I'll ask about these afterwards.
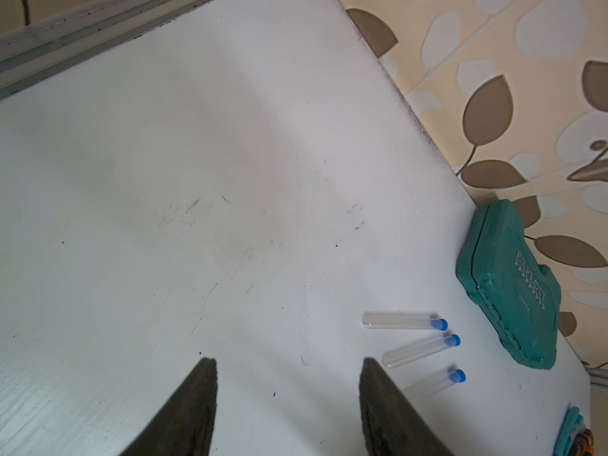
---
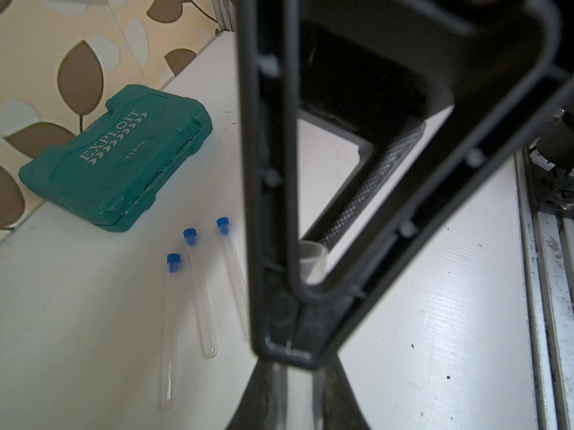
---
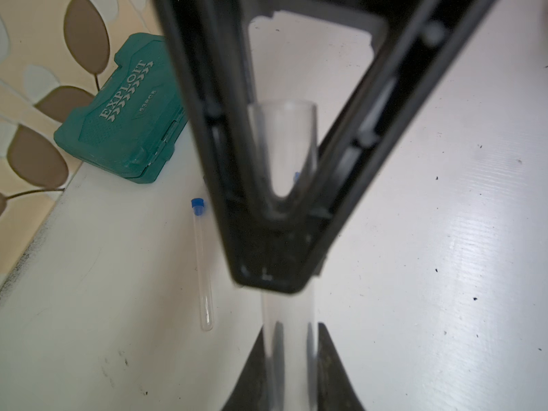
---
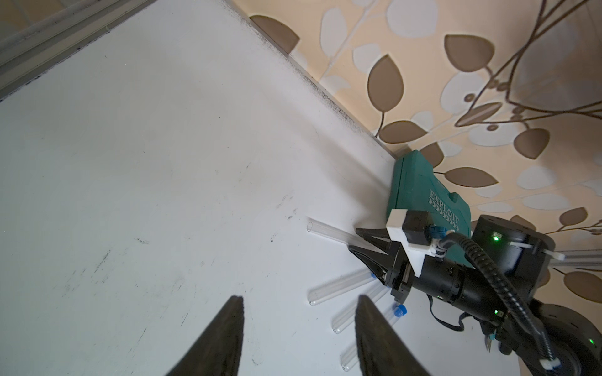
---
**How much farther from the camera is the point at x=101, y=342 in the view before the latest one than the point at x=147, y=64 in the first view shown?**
0.069 m.

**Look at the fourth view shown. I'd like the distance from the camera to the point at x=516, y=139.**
0.431 m.

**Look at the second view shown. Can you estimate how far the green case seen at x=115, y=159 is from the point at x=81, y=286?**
0.171 m.

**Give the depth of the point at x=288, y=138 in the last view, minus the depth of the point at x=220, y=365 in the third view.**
0.105 m.

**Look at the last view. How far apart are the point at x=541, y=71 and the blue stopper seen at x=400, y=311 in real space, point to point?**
0.438 m.

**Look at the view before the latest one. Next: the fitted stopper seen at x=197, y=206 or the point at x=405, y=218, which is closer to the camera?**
The point at x=405, y=218.

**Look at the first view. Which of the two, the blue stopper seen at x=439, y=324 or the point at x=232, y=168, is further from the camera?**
The blue stopper seen at x=439, y=324.

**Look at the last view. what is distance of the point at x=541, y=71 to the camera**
0.335 m.

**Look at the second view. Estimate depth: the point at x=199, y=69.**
0.588 m.

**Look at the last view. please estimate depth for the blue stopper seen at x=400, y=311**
0.379 m.

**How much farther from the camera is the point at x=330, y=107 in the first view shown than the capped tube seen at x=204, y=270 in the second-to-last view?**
0.065 m.

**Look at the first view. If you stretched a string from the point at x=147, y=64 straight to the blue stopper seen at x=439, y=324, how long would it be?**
0.486 m.

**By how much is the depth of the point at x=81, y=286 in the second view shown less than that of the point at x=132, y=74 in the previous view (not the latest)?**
0.077 m.

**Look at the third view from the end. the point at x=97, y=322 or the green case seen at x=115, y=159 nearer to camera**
The point at x=97, y=322.

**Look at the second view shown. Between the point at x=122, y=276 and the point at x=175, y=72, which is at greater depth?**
The point at x=175, y=72.

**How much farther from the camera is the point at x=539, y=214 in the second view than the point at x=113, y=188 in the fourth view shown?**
0.090 m.

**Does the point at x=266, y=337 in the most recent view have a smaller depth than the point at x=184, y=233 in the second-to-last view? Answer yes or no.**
Yes.

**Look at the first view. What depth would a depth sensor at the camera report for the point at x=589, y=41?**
0.353 m.

